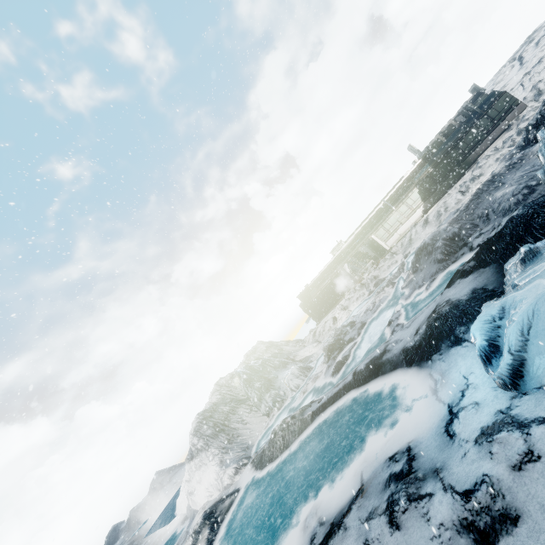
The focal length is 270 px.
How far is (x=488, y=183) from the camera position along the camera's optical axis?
16906mm

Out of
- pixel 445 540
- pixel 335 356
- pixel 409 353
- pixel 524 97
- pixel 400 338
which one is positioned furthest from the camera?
pixel 524 97

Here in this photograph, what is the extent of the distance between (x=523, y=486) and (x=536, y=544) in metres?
0.79

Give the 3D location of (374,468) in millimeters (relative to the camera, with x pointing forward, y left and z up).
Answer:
(8477, -3165, -6106)

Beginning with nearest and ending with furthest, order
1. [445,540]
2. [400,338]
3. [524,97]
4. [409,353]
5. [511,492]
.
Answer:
[511,492], [445,540], [409,353], [400,338], [524,97]

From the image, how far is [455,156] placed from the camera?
1150 inches

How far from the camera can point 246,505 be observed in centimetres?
1540

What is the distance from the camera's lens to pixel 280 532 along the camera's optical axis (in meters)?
10.7

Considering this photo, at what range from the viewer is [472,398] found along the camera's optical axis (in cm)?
711

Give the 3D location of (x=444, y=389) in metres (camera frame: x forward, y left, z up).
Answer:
(8.52, -5.39, -3.66)

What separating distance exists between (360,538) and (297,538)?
3.88 metres

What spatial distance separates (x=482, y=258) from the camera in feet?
37.6

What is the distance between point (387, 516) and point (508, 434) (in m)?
3.35

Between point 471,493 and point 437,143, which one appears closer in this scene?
point 471,493

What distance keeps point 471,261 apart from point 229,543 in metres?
17.8

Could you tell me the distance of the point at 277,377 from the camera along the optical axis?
28688 mm

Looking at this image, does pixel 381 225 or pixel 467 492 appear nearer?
pixel 467 492

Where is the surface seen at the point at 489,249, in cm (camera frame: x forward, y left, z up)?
(1129, -898, 93)

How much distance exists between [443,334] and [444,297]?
284cm

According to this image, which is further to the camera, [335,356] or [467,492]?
[335,356]

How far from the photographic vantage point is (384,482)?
7.46 metres

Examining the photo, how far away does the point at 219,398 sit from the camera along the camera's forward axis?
30.4m

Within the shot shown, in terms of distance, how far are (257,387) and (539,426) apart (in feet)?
84.1
